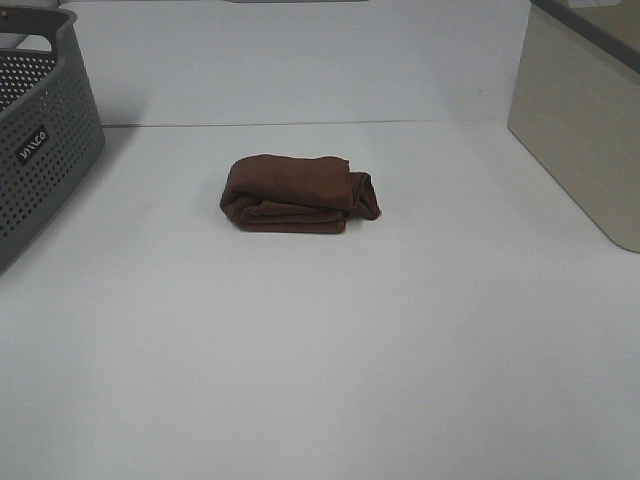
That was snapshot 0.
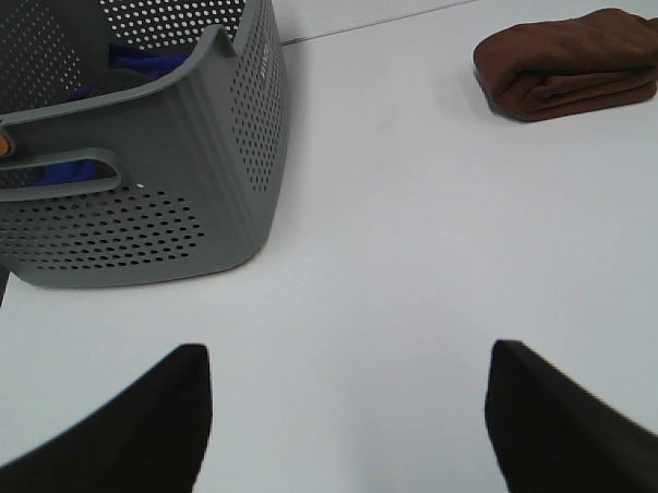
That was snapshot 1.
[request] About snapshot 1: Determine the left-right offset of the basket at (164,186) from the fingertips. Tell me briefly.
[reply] 12.4 centimeters to the left or so.
